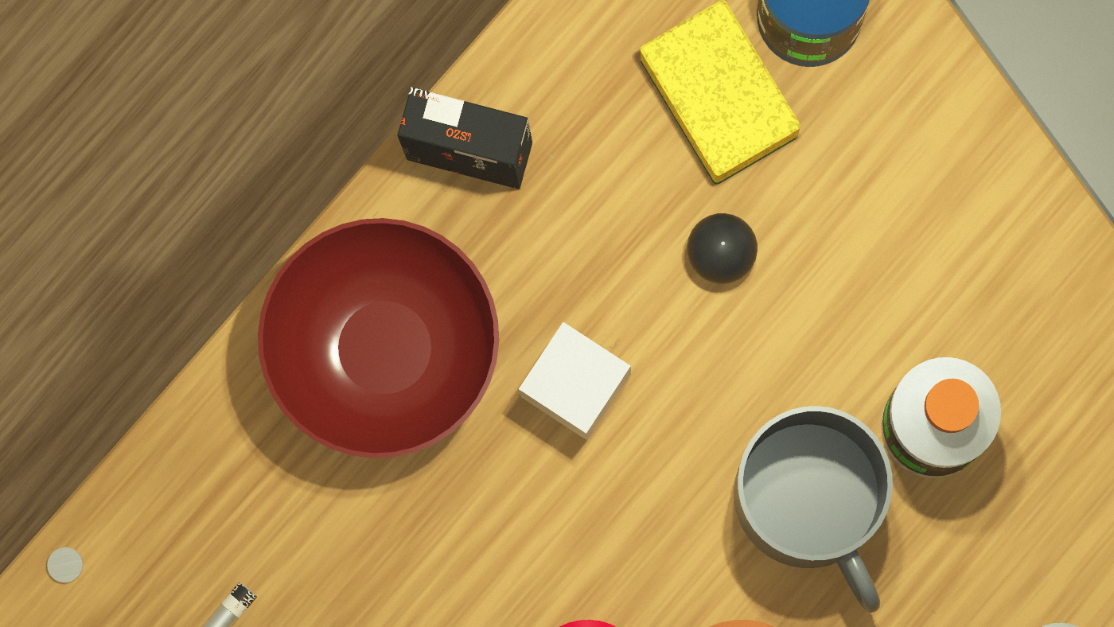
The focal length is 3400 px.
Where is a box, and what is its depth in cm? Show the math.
Location: (465, 138)
Opposite edges: (401, 121), (528, 154)
Apparent span = √((528 - 401)² + (154 - 121)²) = 131 px
True span ≈ 8.1 cm
Distance from the camera = focal length × true span / apparent span = 3400 × 8.1 / 131 = 210.2 cm
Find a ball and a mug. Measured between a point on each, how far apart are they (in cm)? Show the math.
Ball: pixel (722, 248), depth ≈ 203.5 cm
Mug: pixel (816, 492), depth ≈ 205.4 cm
Offset in the image plane ≈ 15.8 cm
Depth offset = 205.4 - 203.5 = 1.9 cm
Straight-line distance = √(offset in the image plane² + depth offset²) = √(15.8² + 1.9²) = 15.9 cm
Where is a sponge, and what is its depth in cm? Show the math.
Location: (719, 91)
Opposite edges: (679, 24), (760, 159)
Apparent span = √((760 - 679)² + (159 - 24)²) = 157 px
True span ≈ 9.6 cm
Distance from the camera = focal length × true span / apparent span = 3400 × 9.6 / 157 = 207.9 cm
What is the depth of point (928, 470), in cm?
201.1
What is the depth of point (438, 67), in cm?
296.1
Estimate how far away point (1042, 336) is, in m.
2.07
